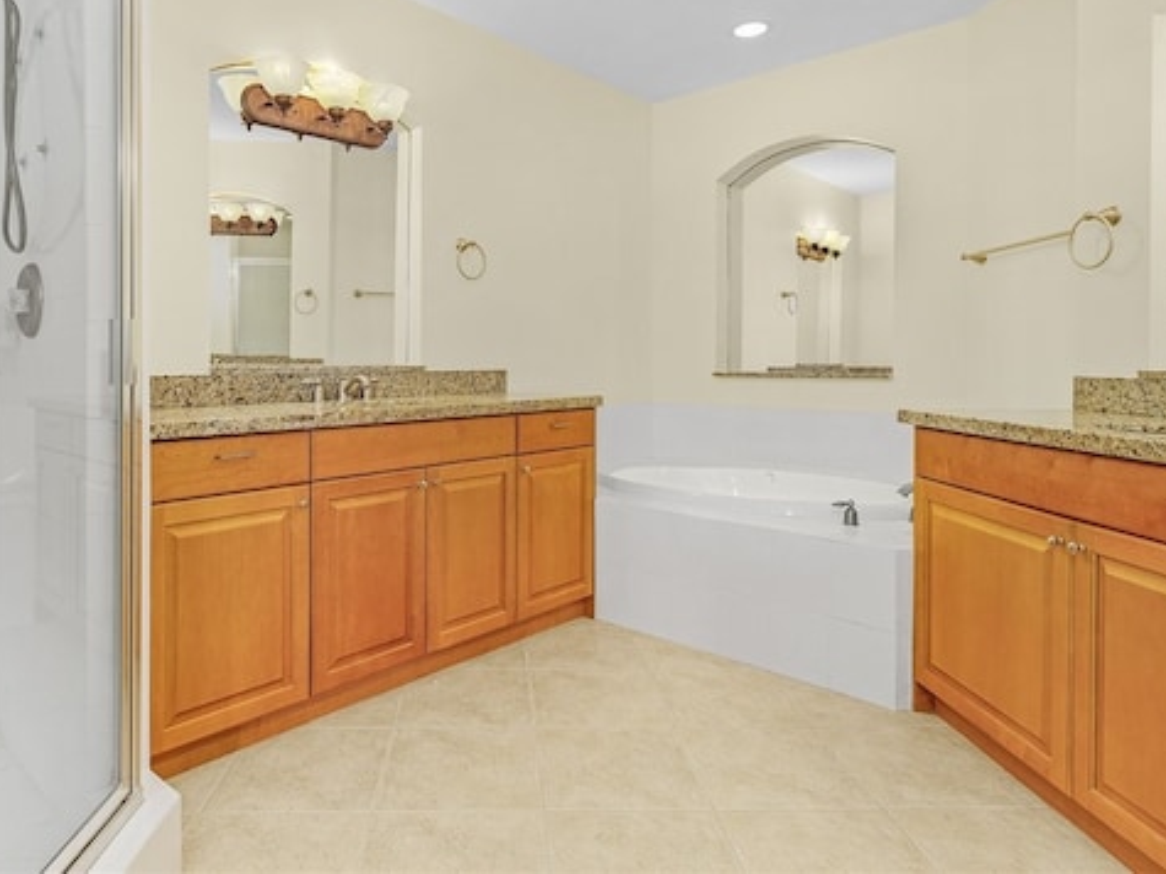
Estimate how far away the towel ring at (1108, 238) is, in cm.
213.1
